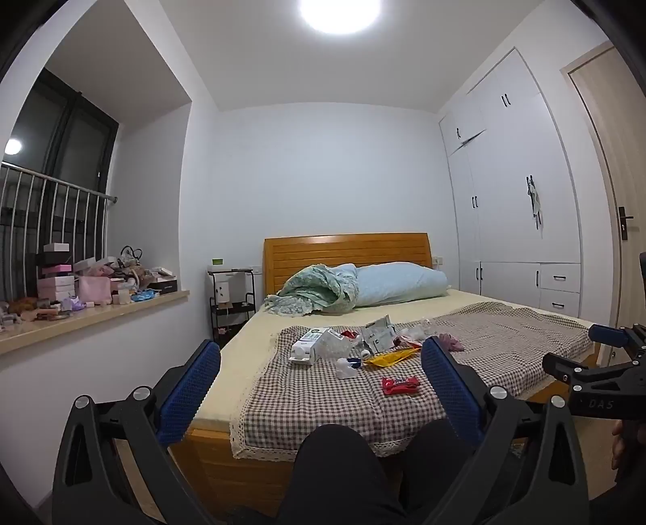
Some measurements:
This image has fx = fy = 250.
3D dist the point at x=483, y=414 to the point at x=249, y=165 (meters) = 2.73
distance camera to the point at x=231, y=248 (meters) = 2.38
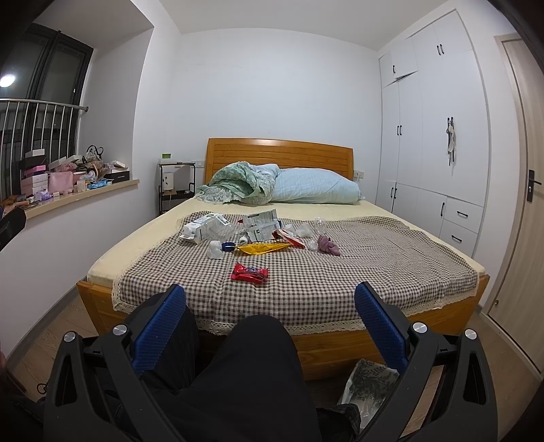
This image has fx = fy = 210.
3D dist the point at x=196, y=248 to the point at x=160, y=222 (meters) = 0.41
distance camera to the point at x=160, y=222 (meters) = 0.98
